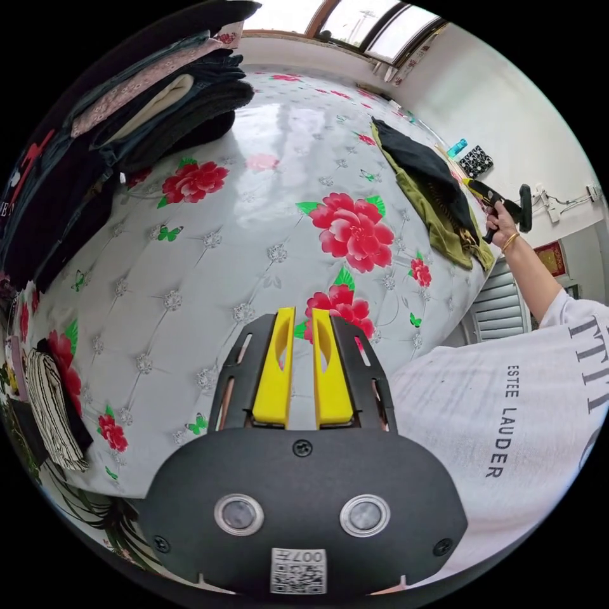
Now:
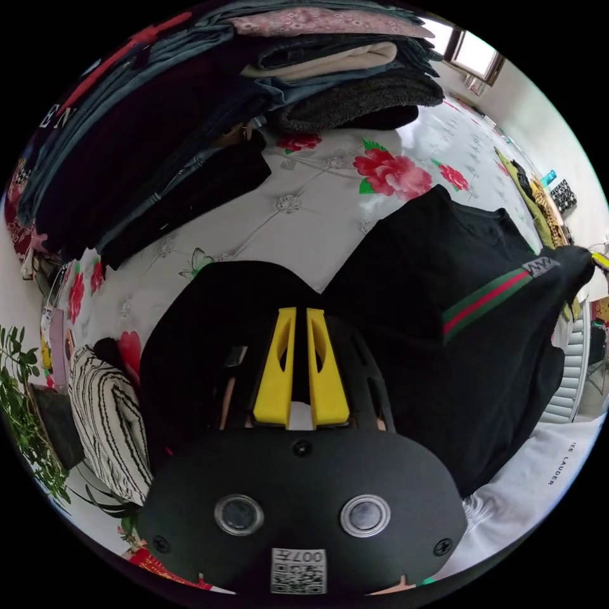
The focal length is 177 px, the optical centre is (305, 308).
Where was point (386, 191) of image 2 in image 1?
[177, 199]
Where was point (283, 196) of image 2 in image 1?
[117, 225]
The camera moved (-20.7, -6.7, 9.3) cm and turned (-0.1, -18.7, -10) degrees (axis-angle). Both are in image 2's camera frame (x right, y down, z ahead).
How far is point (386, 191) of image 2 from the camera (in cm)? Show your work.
Same point in image 1: (177, 199)
Lens distortion: too large to triangulate
Estimated depth ≈ 18.5 cm
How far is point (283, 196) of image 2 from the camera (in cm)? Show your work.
Same point in image 1: (117, 225)
Lens distortion: too large to triangulate
Estimated depth ≈ 18.5 cm
